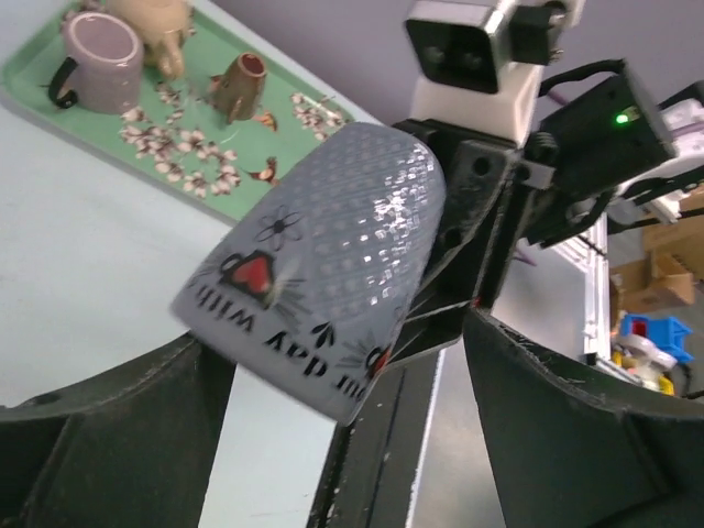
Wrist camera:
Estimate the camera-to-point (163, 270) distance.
54 centimeters
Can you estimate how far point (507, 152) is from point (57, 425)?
18 centimeters
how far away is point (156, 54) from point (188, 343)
61 centimeters
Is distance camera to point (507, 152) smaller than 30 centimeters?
yes
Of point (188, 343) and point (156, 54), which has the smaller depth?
point (188, 343)
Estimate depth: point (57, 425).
6 centimeters
